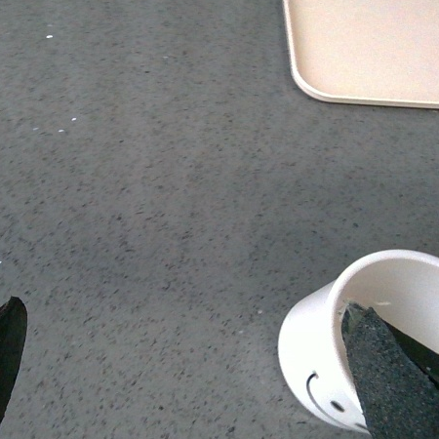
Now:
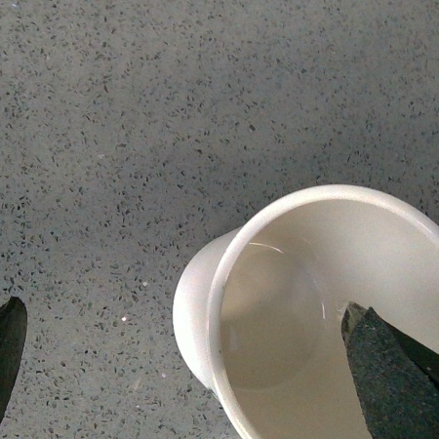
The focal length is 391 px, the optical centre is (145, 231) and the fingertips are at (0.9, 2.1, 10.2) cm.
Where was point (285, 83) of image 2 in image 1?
[385, 200]
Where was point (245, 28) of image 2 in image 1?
[359, 159]
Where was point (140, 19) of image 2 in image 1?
[286, 140]
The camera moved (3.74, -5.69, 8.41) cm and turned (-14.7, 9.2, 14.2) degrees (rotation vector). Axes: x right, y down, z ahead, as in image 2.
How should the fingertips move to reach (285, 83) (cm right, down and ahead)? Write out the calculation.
In image 1: (385, 200)
Lens distortion: small
With the camera's turn undone = (385, 200) rotated by (14.7, -9.2, -14.2) degrees = (293, 51)
Parallax in y = 51 - 83 = -32 px
Pixels from centre = 51 - 231 = -180 px
Depth = (focal length * move down - pixels from centre * move ahead) / parallax = (391 * (-5.69) - (-180) * 8.41) / (-32) = (-2224.79 - (-1513.8)) / (-32) = -710.99 / (-32) = 22.2 cm
Right of the camera = (x - centre x) * depth / focal length = (285 - 145) * 22.2 / 391 = 7.9 cm
Down from the camera = (y - centre y) * depth / focal length = (83 - 231) * 22.2 / 391 = -8.4 cm
Offset = (right, down, depth) - fingertips = (7.9, -8.4, 22.2) - (0.9, 2.1, 10.2) = (7.0, -10.5, 12.0) cm
Between the fingers? no
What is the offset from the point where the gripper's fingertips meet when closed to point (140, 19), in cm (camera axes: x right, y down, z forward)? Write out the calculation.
In image 1: (286, 140)
Lens distortion: small
With the camera's turn undone = (286, 140) rotated by (14.7, -9.2, -14.2) degrees = (189, 4)
Parallax in x = 189 - 140 = 49 px
Pixels from centre = 189 - 145 = 44 px
Depth = (focal length * move right - pixels from centre * move ahead) / parallax = (391 * 3.74 - 44 * 8.41) / 49 = (1462.34 - 370.04) / 49 = 1092.3 / 49 = 22.3 cm
Right of the camera = (x - centre x) * depth / focal length = (140 - 145) * 22.3 / 391 = -0.3 cm
Down from the camera = (y - centre y) * depth / focal length = (19 - 231) * 22.3 / 391 = -12.1 cm
Offset = (right, down, depth) - fingertips = (-0.3, -12.1, 22.3) - (0.9, 2.1, 10.2) = (-1.2, -14.2, 12.1) cm
Between the fingers? no
